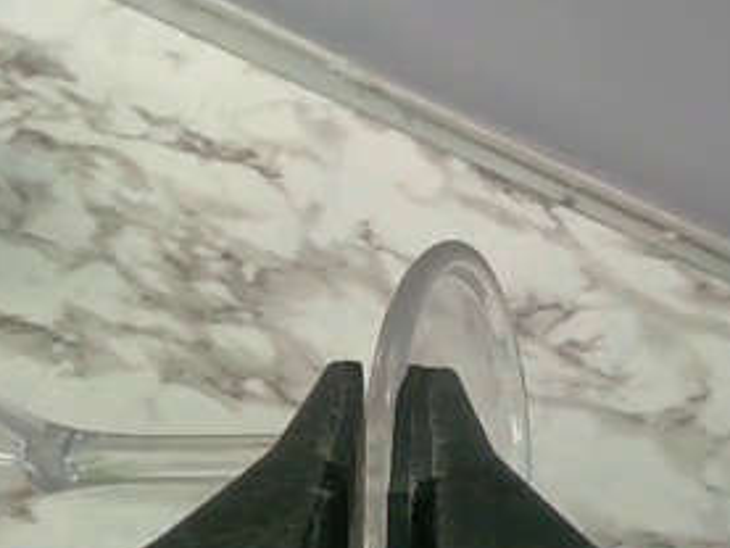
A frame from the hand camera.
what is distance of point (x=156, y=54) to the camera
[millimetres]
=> 691
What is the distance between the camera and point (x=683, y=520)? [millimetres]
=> 625
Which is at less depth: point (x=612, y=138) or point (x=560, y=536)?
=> point (x=560, y=536)
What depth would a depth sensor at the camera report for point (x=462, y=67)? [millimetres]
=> 696
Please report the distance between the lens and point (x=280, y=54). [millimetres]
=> 715
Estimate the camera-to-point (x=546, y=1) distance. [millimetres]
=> 623
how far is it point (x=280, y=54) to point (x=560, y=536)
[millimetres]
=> 657
